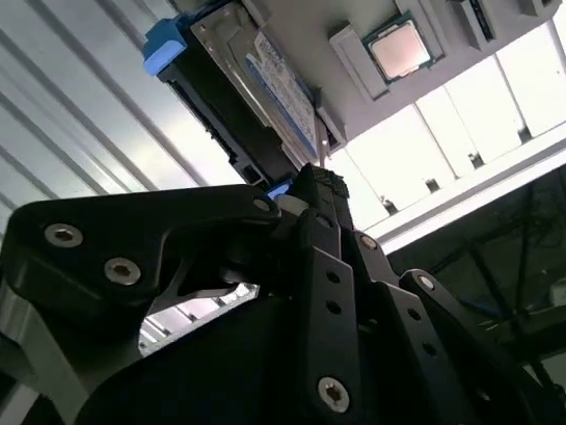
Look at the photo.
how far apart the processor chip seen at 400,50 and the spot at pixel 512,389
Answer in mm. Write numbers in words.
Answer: two hundred forty millimetres
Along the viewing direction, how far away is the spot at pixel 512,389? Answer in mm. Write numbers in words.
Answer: eighty-seven millimetres
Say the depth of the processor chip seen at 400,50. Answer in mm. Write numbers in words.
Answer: two hundred seventy-five millimetres
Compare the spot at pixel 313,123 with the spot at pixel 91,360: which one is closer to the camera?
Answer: the spot at pixel 91,360
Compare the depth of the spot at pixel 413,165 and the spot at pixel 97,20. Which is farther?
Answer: the spot at pixel 413,165
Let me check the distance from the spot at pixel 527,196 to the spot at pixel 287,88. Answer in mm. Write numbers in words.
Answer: one thousand two hundred seventy millimetres
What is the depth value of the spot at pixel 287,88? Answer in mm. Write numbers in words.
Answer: two hundred thirty-two millimetres
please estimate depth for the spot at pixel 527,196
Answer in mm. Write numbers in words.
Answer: one thousand two hundred fifty-three millimetres
